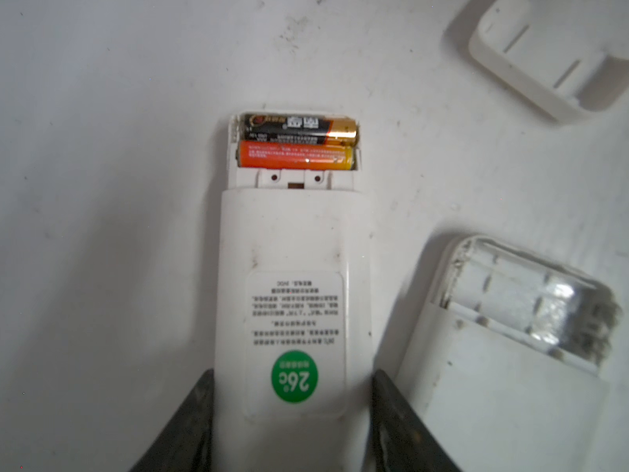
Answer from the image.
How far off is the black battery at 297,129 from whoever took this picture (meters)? 0.098 meters
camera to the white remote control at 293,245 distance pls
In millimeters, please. 89 millimeters
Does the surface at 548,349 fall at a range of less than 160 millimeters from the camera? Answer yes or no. yes
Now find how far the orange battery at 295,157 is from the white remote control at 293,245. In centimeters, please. 3.1 centimeters
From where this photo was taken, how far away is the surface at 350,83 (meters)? 0.114 meters
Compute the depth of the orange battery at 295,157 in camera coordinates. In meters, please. 0.097 meters
